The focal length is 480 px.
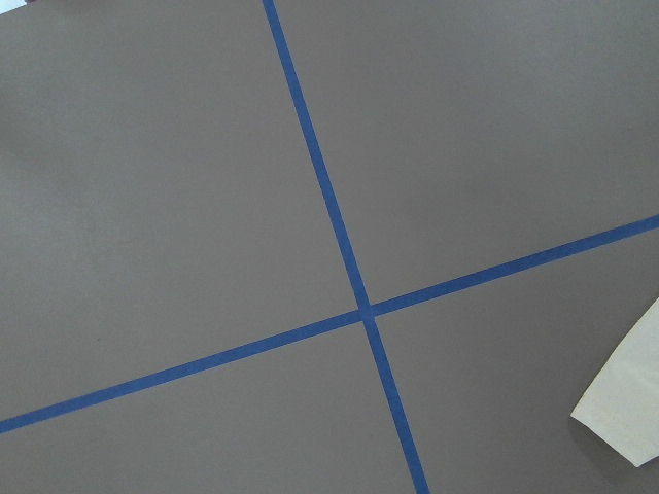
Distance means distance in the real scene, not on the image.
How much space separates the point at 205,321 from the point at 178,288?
3.7cm

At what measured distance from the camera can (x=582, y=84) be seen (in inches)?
16.05

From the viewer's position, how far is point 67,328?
413mm

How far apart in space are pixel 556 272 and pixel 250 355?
0.256 m

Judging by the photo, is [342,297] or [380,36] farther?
[380,36]

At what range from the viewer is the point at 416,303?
1.274 ft

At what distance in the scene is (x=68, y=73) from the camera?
458 mm

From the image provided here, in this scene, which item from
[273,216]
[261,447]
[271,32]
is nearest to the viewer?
[261,447]

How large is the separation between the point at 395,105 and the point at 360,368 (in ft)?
0.747

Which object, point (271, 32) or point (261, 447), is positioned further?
point (271, 32)

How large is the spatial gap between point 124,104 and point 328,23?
0.671ft

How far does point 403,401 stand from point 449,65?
0.951 feet

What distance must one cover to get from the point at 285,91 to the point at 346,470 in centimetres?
32.5

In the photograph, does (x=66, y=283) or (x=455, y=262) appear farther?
(x=66, y=283)

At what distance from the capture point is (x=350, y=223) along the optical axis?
15.96 inches

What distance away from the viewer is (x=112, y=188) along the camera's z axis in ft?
1.417

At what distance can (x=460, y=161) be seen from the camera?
40.6cm

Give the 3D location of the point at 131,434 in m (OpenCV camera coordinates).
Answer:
(-0.163, 0.152, 0.392)

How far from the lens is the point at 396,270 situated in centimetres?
39.5

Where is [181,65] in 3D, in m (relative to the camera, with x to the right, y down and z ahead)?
(-0.139, -0.173, 0.447)

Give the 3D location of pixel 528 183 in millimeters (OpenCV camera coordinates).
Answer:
(165, -55, 397)

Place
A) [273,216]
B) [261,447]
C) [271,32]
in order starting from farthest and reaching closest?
[271,32]
[273,216]
[261,447]

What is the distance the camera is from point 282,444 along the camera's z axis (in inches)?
14.94
